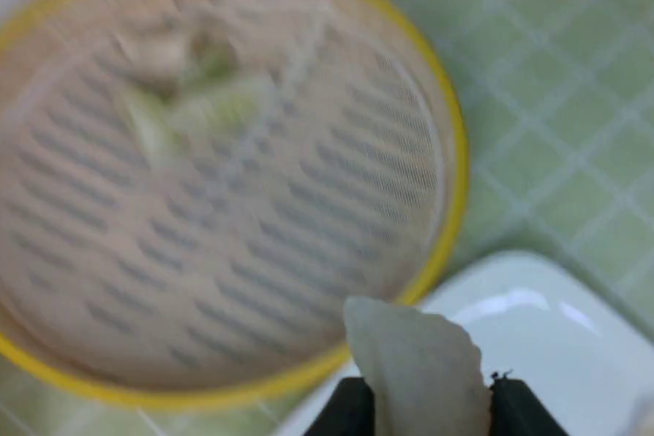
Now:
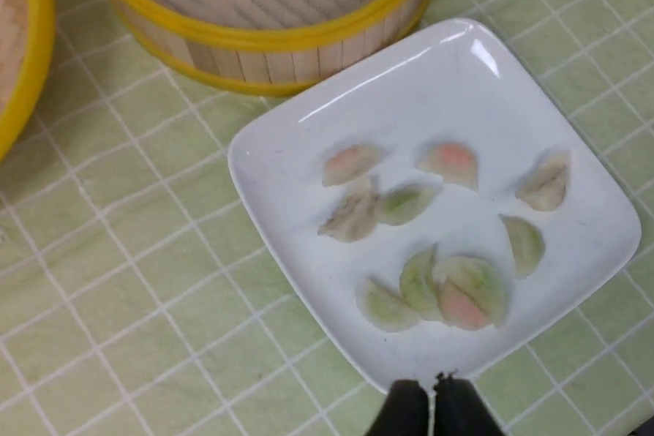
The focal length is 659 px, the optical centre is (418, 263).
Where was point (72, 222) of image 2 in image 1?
out of view
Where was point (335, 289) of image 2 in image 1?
out of view
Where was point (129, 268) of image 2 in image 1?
out of view
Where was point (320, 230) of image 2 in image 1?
out of view
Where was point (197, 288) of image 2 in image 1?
out of view
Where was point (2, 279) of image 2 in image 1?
out of view
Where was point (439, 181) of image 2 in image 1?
out of view
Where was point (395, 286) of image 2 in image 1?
out of view
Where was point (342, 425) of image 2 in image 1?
out of view
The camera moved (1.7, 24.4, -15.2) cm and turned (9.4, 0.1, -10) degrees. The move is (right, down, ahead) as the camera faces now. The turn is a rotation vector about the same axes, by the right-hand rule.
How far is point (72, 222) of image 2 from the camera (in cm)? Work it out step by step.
Match in image 1: out of view, so can't triangulate
Estimated depth ~ 45.6 cm
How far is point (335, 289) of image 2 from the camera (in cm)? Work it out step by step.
Match in image 1: out of view, so can't triangulate
Estimated depth ~ 45.5 cm
